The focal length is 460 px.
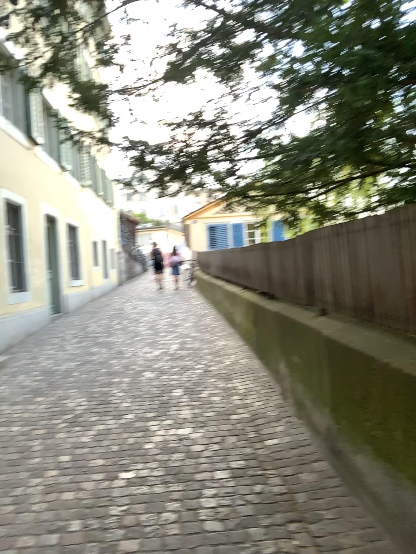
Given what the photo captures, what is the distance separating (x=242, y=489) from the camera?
2.70 meters

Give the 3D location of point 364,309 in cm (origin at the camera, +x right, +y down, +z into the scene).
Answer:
(90, 20, 269)

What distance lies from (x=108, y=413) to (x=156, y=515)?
159cm

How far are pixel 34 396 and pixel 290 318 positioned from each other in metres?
2.56

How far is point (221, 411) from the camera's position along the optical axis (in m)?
3.95

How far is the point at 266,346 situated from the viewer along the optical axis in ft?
16.3

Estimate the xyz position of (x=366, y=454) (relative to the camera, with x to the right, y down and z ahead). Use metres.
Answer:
(0.81, 0.93, 2.40)

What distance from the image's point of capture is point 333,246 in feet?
10.0

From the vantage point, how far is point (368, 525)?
2.30m

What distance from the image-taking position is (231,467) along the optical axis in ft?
9.73

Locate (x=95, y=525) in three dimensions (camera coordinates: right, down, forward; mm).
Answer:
(-587, 1296, 2395)

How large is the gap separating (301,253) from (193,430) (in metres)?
1.67

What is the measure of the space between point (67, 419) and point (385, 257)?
2.85 m

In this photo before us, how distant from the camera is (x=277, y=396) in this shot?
4230mm

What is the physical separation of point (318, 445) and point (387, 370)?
4.06ft

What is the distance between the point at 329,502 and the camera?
8.29 feet

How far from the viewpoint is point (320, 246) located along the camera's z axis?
3.32 m

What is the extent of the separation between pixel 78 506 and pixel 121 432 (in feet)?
3.18
